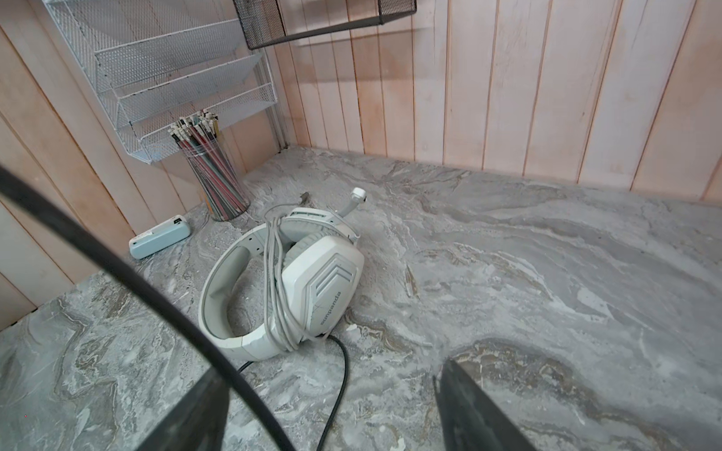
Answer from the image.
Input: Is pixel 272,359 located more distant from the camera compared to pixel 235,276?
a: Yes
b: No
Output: b
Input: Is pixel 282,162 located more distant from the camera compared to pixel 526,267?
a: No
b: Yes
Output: b
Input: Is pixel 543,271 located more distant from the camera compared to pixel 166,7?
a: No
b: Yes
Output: a
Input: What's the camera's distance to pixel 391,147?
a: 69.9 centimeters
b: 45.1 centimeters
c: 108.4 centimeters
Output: a
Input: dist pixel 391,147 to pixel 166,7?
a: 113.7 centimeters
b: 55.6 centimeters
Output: b
